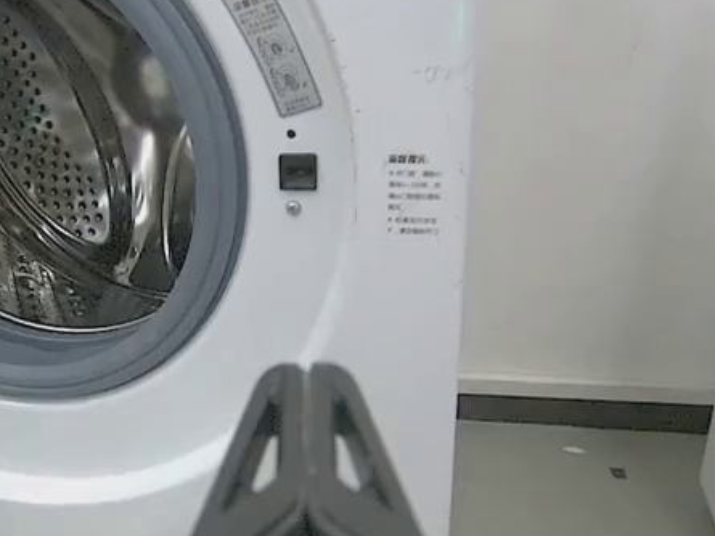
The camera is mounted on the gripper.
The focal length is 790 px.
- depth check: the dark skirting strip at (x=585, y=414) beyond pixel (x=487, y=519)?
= Yes.
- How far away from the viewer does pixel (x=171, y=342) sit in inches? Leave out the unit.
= 20.5
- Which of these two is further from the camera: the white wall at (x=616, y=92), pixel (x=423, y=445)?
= white wall at (x=616, y=92)
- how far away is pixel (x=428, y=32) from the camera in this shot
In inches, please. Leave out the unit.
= 16.3
